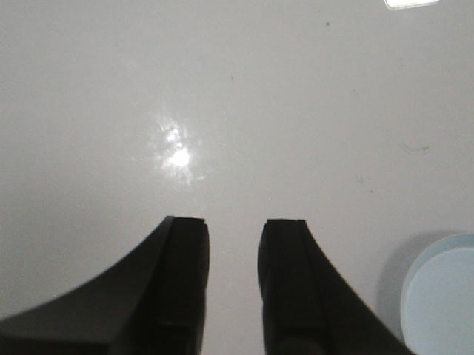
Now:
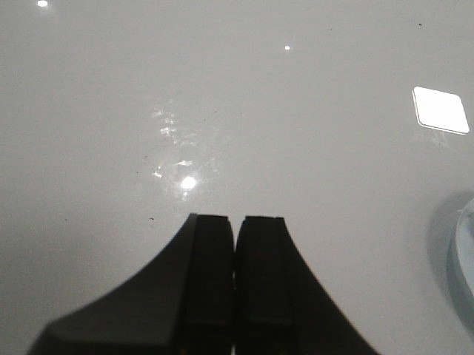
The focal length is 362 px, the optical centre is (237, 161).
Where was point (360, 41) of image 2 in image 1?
[262, 77]
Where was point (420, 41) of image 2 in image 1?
[327, 48]
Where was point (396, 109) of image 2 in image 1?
[316, 160]
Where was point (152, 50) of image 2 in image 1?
[44, 192]
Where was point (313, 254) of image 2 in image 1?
out of view
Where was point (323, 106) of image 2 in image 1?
[239, 190]
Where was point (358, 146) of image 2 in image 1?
hidden
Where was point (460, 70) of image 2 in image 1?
[376, 73]
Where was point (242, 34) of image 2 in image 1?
[134, 125]
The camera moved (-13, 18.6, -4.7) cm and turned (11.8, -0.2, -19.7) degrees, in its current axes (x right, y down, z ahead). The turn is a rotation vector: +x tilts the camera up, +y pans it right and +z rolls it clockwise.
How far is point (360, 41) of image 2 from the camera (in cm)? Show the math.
Same point in image 1: (262, 77)
Lens distortion: small
Without the rotation = (262, 77) rotated by (-11.8, 0.2, 19.7) degrees = (276, 165)
Parallax in y = 165 - 41 = 124 px
Pixels from centre = 165 - 161 = 4 px
Depth = (focal length * move down - pixels from centre * move ahead) / parallax = (362 * 18.6 - 4 * (-4.7)) / 124 = (6733.2 - (-18.8)) / 124 = 6752 / 124 = 54.5 cm
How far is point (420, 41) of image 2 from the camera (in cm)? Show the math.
Same point in image 1: (327, 48)
Lens distortion: small
Without the rotation = (327, 48) rotated by (-11.8, 0.2, 19.7) degrees = (345, 160)
Parallax in y = 160 - 41 = 119 px
Pixels from centre = 160 - 161 = -1 px
Depth = (focal length * move down - pixels from centre * move ahead) / parallax = (362 * 18.6 - (-1) * (-4.7)) / 119 = (6733.2 - 4.7) / 119 = 6728.5 / 119 = 56.5 cm
